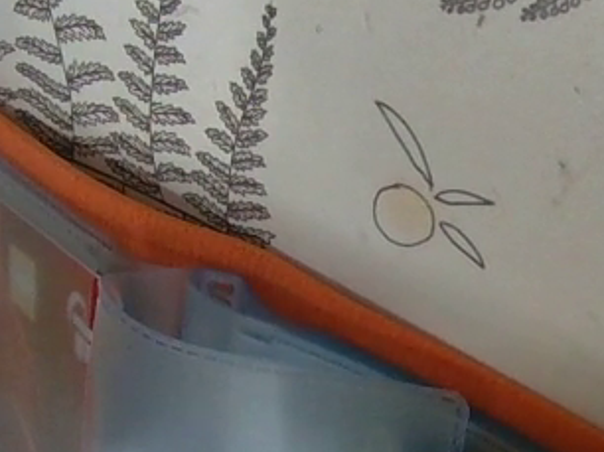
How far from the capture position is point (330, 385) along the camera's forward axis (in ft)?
0.315

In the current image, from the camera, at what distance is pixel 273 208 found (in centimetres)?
10.5

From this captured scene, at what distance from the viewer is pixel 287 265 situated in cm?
10.5

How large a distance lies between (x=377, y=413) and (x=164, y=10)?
0.061 metres

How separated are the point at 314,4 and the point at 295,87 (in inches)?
0.42

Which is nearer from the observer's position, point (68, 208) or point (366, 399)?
point (366, 399)

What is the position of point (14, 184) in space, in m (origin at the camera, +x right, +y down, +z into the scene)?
(-0.046, -0.007, 0.131)

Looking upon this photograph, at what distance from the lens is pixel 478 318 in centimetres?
8.9

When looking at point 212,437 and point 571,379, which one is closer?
point 571,379

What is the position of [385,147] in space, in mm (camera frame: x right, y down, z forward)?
(10, -9, 91)

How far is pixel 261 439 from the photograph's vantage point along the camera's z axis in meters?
0.102

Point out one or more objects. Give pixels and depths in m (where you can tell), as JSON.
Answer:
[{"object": "card holder", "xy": [360, 310], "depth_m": 0.099}, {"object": "clear sleeve page", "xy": [265, 413]}]

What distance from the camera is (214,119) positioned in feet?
0.354

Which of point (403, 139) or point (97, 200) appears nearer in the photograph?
point (403, 139)

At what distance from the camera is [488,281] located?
0.087 metres

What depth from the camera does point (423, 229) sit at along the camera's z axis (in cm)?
9.1

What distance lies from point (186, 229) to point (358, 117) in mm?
33
